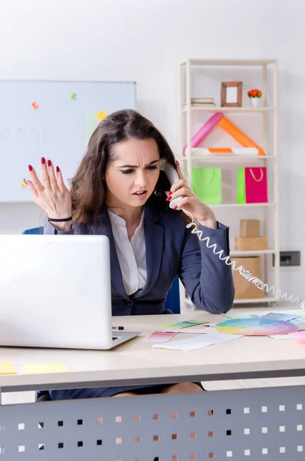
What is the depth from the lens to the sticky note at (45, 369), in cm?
119.7
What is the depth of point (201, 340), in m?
1.396
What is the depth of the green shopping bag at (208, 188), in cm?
471.1
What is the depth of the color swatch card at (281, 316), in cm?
171.2
